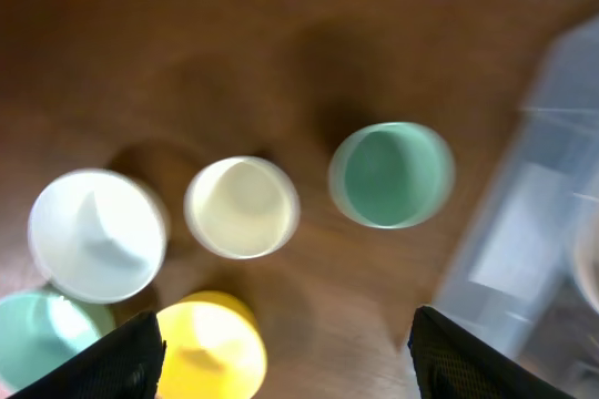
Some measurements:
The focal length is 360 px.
The green cup located at column 389, row 174 is located 258 millimeters from the end effector's fingertips.
